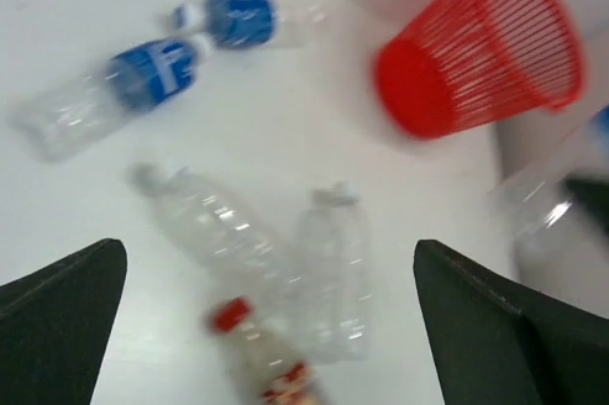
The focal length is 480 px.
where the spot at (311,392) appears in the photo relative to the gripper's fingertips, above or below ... below
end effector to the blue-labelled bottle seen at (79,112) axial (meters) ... 0.28
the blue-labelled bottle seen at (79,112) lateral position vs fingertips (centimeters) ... 20 left
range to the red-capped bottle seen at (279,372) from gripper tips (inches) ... 14
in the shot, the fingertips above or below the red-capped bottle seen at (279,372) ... above
